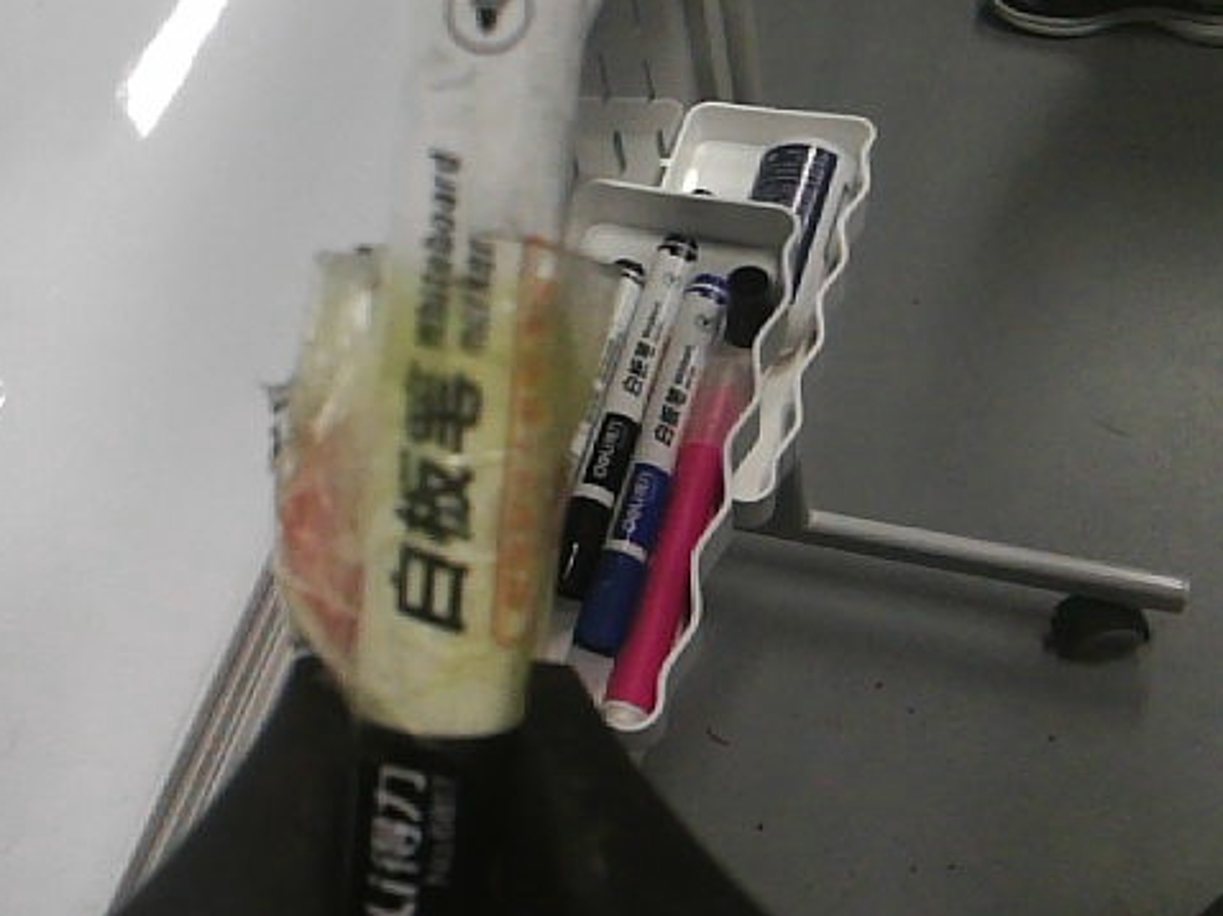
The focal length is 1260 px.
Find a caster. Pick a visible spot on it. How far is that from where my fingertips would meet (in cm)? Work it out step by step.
Where the fingertips would meet: pixel (432, 755), depth ≈ 11.6 cm
Caster: pixel (1080, 625), depth ≈ 99.8 cm
Forward = object depth − fingertip depth = 99.8 − 11.6 = 88.2 cm
Right of the fingertips ≈ 50.5 cm
Down from the fingertips ≈ 14.6 cm
Distance = √(forward² + right² + down²) = √(88.2² + 50.5² + 14.6²) = 102.7 cm
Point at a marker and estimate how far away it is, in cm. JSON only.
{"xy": [474, 346], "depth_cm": 9.4}
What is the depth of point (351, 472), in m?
0.099
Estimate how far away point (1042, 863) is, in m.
0.941
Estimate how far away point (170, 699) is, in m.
0.230
